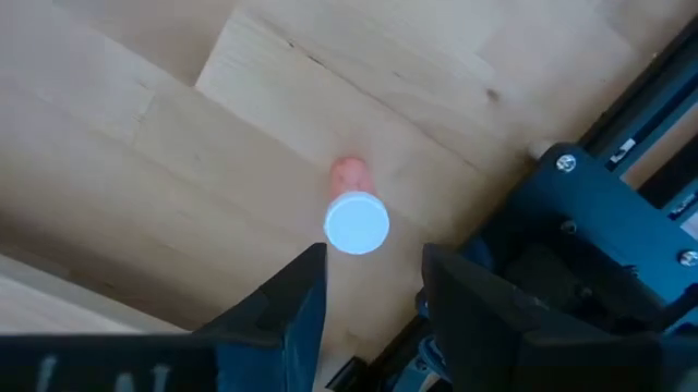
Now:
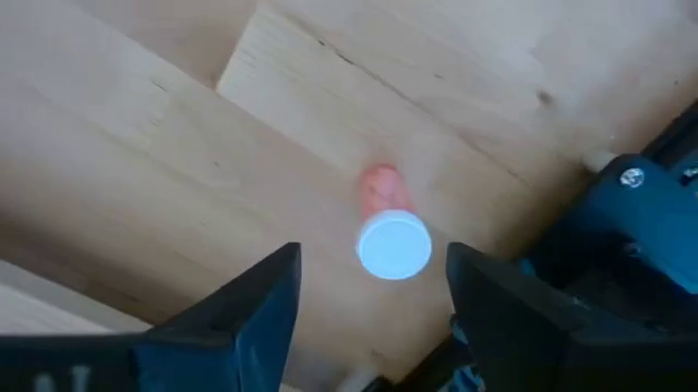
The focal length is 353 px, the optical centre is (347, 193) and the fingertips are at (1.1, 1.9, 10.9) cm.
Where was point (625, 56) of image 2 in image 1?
[559, 58]
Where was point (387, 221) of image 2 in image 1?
[349, 201]
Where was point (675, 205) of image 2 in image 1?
[605, 187]
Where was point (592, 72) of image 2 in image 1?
[532, 72]
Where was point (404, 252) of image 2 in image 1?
[365, 227]
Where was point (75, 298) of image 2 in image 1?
[76, 290]
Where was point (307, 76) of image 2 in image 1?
[279, 75]
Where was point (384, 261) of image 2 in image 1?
[349, 237]
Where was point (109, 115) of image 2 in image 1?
[97, 114]
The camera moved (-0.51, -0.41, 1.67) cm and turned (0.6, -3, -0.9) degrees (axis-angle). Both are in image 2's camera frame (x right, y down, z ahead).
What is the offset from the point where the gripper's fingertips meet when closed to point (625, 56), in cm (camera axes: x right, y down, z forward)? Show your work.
In image 1: (559, 58)
Lens distortion: small
Corrected for the turn = (559, 58) rotated by (-0.6, 3, 0.9) degrees = (586, 61)
Disparity in x = 586 - 625 = -39 px
Pixels from centre = 586 - 347 = 239 px
Depth = (focal length * move right - pixels from centre * move ahead) / disparity = (353 * (-0.51) - 239 * 1.67) / (-39) = (-180.03 - 399.13) / (-39) = -579.16 / (-39) = 14.9 cm
Right of the camera ≈ 12.0 cm
Down from the camera ≈ -5.9 cm
From the fingertips = (right, down, depth) - fingertips = (12.0, -5.9, 14.9) - (1.1, 1.9, 10.9) = (10.9, -7.8, 4.0) cm
Would the fingertips close on that exact spot? no
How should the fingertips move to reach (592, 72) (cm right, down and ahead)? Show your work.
In image 1: (532, 72)
Lens distortion: small
Corrected for the turn = (532, 72) rotated by (-0.6, 3, 0.9) degrees = (557, 76)
Disparity in x = 557 - 592 = -35 px
Pixels from centre = 557 - 347 = 210 px
Depth = (focal length * move right - pixels from centre * move ahead) / disparity = (353 * (-0.51) - 210 * 1.67) / (-35) = (-180.03 - 350.7) / (-35) = -530.73 / (-35) = 15.2 cm
Right of the camera ≈ 10.7 cm
Down from the camera ≈ -5.3 cm
From the fingertips = (right, down, depth) - fingertips = (10.7, -5.3, 15.2) - (1.1, 1.9, 10.9) = (9.6, -7.2, 4.3) cm
Would the fingertips close on that exact spot? no
